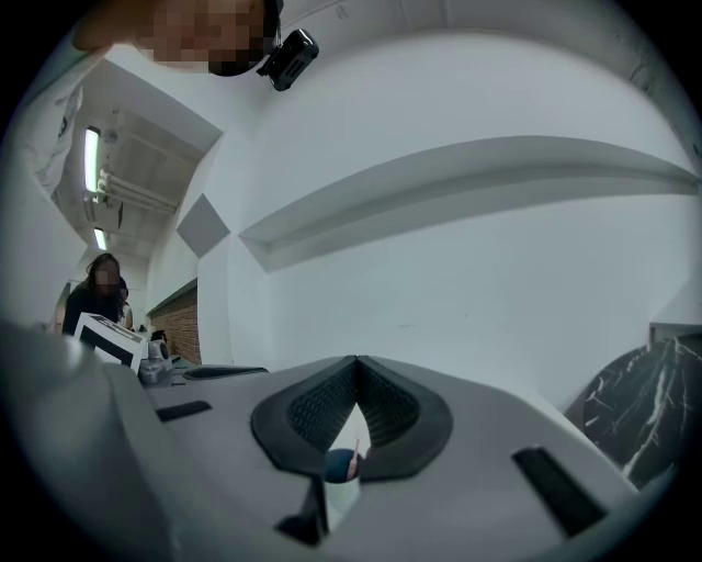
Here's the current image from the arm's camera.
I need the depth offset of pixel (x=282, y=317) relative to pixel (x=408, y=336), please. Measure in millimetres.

About 184 millimeters.

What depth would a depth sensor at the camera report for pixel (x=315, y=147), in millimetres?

About 482 millimeters.

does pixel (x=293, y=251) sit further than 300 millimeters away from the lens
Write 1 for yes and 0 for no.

1

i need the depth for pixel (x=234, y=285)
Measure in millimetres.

About 554 millimeters.

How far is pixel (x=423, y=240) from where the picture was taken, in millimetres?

About 475 millimeters.

